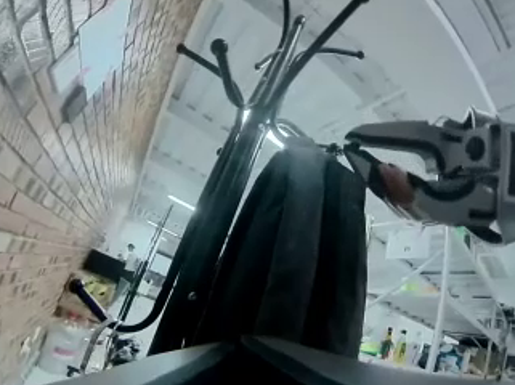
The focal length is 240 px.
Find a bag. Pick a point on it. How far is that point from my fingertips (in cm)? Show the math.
Where the fingertips would meet: at (250, 335), depth ≈ 11.0 cm
Bag: at (283, 239), depth ≈ 17.4 cm
Ahead = object depth − fingertip depth = 17.4 − 11.0 = 6.4 cm
Right of the fingertips ≈ 2.8 cm
Down from the fingertips ≈ -4.2 cm
Distance = √(ahead² + right² + down²) = √(6.4² + 2.8² + (-4.2)²) = 8.2 cm
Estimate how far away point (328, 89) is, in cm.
176.4
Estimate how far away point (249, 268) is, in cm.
19.5
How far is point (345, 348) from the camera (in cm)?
14.4
